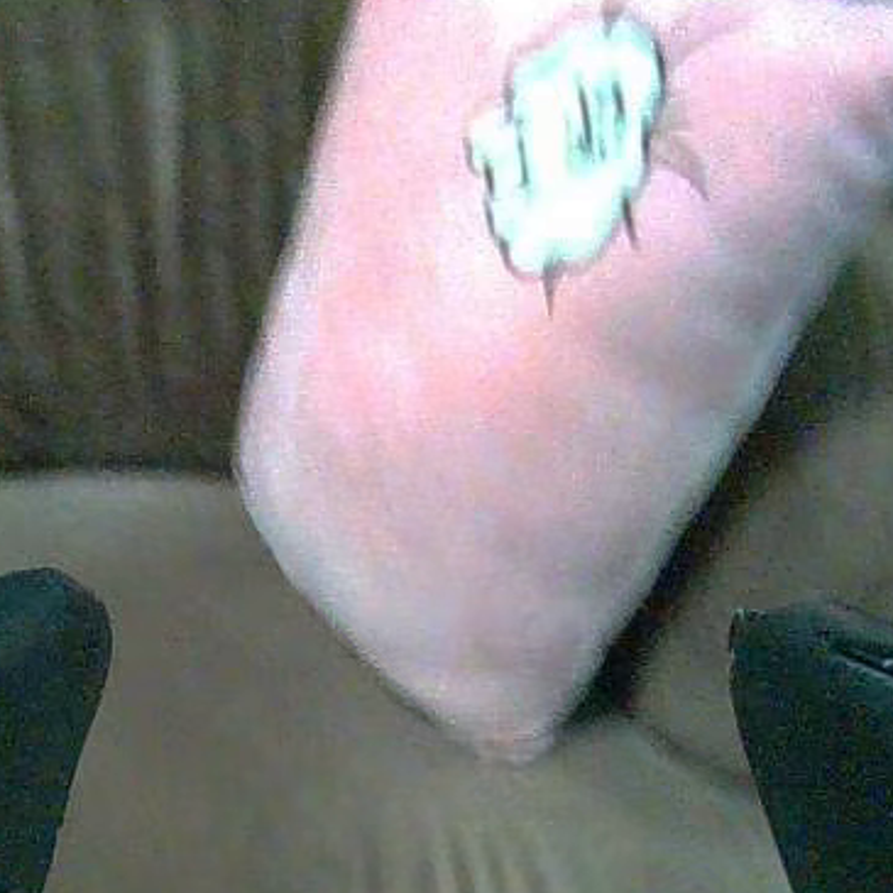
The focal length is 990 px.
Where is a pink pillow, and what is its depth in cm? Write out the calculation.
Location: (478, 466)
Edges: (331, 103), (766, 394)
Span in the image = √((766 - 331)² + (394 - 103)²) = 523 px
True span ≈ 23.2 cm
Distance from the camera = focal length × true span / span in the image = 990 × 23.2 / 523 = 43.9 cm
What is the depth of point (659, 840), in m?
0.51
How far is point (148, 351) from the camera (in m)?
0.62
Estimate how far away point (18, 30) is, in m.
0.54
